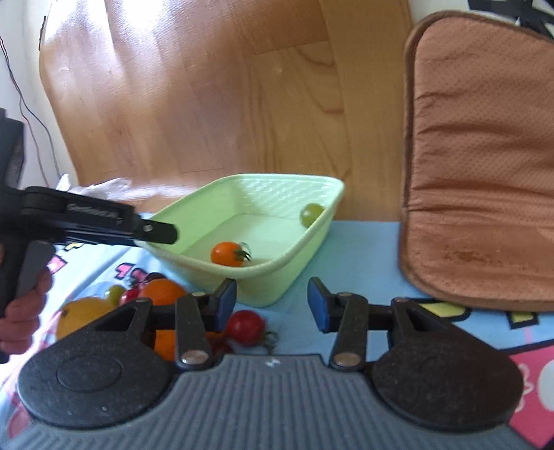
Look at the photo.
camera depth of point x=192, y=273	0.184 m
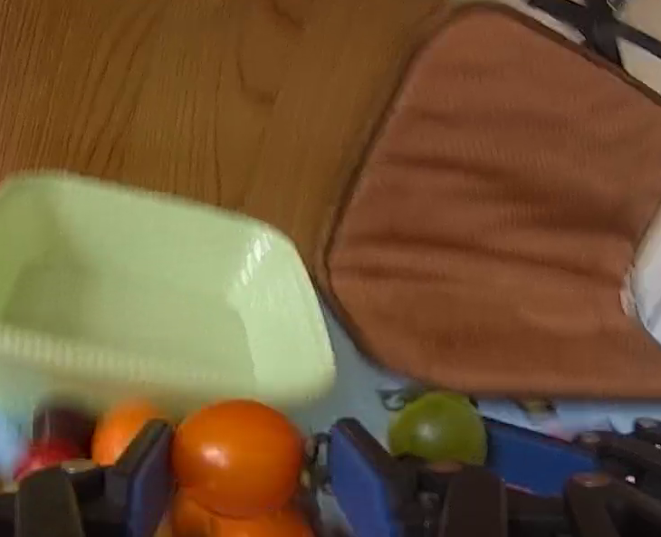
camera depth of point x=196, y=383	0.255 m
